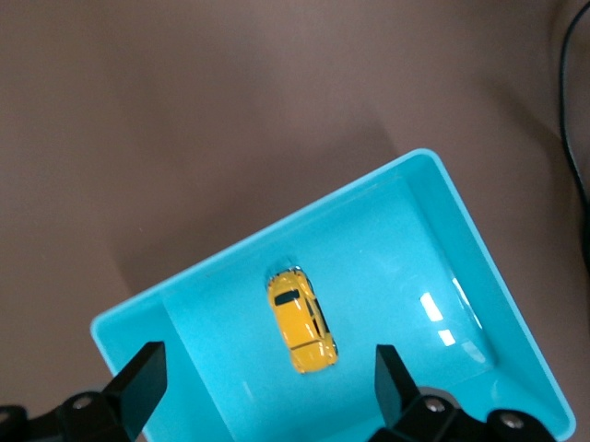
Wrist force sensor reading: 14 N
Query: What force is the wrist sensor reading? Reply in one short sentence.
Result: The wrist force sensor reads 14 N.
Query: Please identify which of point 410,250 and the turquoise bin at 479,267 is nearest the camera.
Result: the turquoise bin at 479,267
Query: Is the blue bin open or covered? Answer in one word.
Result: Open
Query: The yellow beetle car at 300,319: more than 19 cm from the lens or not? (yes/no)
Result: yes
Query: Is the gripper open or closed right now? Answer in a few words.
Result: The gripper is open.
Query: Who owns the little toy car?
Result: I can't tell from the photo who owns the toy car.
